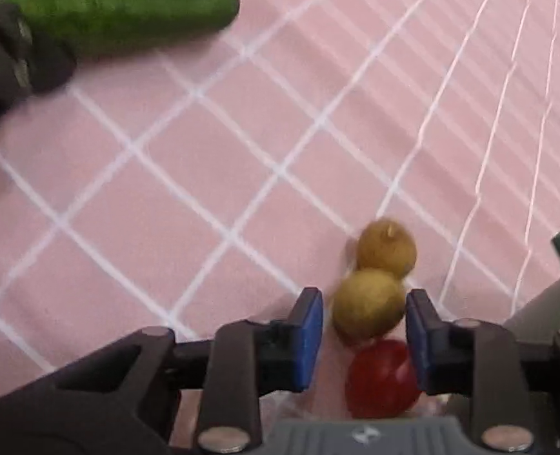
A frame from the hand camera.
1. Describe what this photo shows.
A gripper with two dark fingers reaches over a pink cloth with a white grid pattern. Near its fingertips are two round yellowish-brown items and a shiny red one that looks like a small tomato. A long green object is partly in view at the top left, and a greyish object is cut off at the right edge.
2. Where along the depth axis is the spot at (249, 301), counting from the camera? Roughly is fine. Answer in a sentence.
The camera sees the spot at (249, 301) at a depth of 0.17 m.
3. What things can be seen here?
There are two round yellowish-brown items, a small red tomato-like item, a long green object, a dark object at the left edge, a greyish object at the right edge, a pink checked cloth and a dark gripper.
